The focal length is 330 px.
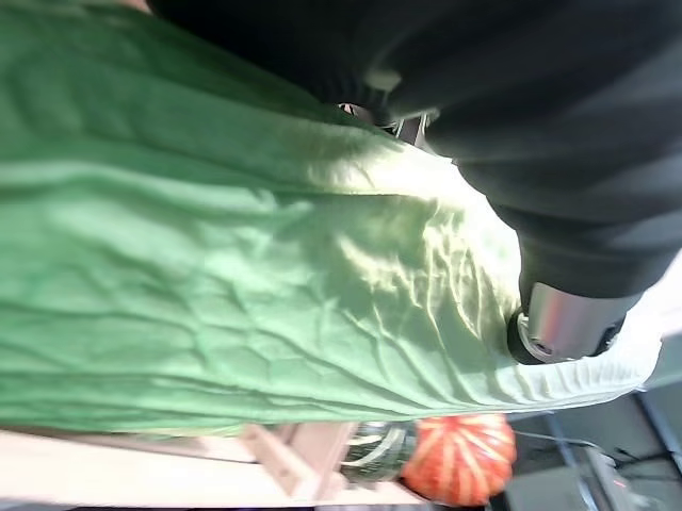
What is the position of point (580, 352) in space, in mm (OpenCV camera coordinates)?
(73, 24, 106)

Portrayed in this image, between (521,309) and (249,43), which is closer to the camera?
(249,43)

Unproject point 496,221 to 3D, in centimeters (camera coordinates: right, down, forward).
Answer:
(5.4, -2.0, 12.2)

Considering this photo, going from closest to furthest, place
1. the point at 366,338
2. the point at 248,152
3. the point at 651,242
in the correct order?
the point at 651,242 < the point at 248,152 < the point at 366,338

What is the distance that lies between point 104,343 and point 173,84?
0.05 m

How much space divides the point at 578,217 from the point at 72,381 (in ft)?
0.31

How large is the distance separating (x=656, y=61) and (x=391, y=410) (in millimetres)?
101

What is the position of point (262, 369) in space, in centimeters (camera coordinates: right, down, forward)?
(-2.0, 2.2, 7.7)

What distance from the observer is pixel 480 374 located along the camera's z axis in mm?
121

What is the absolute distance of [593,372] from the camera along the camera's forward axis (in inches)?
5.66

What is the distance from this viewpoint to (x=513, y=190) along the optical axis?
68 millimetres

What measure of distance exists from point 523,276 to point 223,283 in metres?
0.08

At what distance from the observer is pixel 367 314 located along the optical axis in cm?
9.1

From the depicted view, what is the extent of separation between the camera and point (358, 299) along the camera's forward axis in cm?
8.9

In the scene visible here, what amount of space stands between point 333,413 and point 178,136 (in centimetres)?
7.8

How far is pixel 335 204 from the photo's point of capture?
8.5cm

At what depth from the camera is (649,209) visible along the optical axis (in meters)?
0.04

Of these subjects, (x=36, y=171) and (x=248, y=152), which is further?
(x=248, y=152)

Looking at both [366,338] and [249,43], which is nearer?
[249,43]

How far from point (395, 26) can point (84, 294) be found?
0.06m

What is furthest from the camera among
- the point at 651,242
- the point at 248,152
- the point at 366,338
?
the point at 366,338

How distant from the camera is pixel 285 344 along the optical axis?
0.264 ft

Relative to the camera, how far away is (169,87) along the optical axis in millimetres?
63
